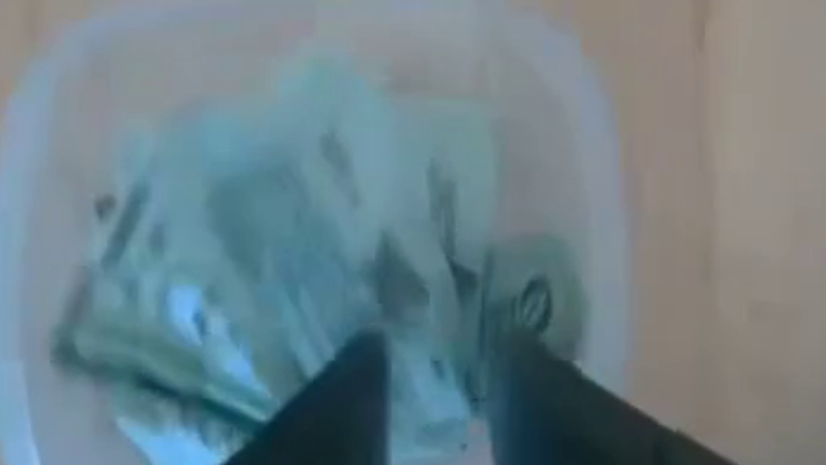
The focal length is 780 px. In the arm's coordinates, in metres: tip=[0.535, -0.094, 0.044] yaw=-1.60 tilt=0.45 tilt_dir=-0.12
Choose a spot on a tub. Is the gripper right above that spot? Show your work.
Tub: pixel (46, 186)
Going straight down, the gripper lands at: (407, 375)
Offset right in the image: about -0.068 m
Offset up in the image: about 0.035 m
Image right, in the arm's axes = (cos(yaw), sin(yaw)) = (cos(-1.60), sin(-1.60)) = (-0.029, -1.000)
Image up, in the arm's axes = (-sin(yaw), cos(yaw)) = (1.000, -0.029)
Move = offset right * image right + offset up * image up = -0.068 * (-0.029, -1.000) + 0.035 * (1.000, -0.029) = (0.037, 0.067) m
Goal = tip + move = (0.535, -0.094) + (0.037, 0.067) = (0.572, -0.027) m
Length of the move = sqrt(0.037^2 + 0.067^2) = 0.077 m
Lined up (within 0.02 m)? 0.077 >= 0.02, so no
